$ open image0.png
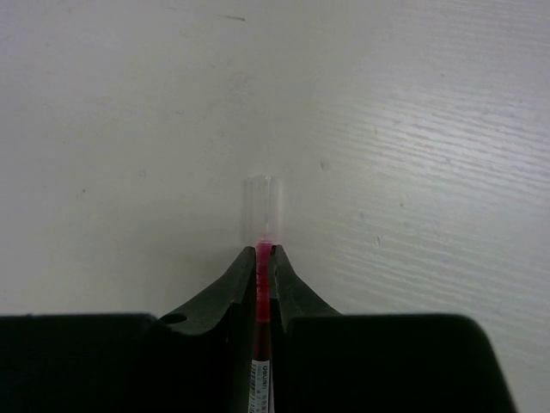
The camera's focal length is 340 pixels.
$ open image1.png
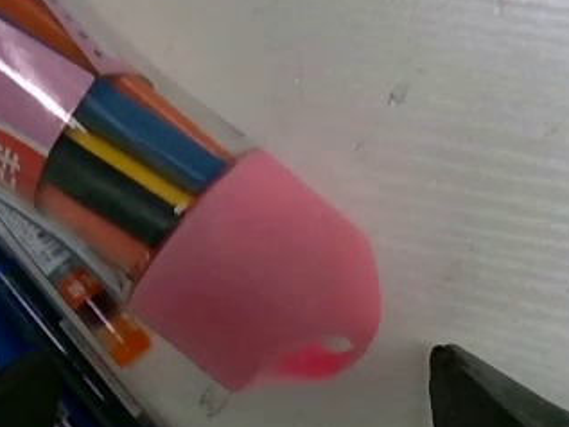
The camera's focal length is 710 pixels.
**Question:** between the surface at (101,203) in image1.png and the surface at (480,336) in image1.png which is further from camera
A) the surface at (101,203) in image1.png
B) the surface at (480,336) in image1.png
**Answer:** B

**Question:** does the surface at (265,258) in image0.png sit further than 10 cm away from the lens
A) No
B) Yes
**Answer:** B

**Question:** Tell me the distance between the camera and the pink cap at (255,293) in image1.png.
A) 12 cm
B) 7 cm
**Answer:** A

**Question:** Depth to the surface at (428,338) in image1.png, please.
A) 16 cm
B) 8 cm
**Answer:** A

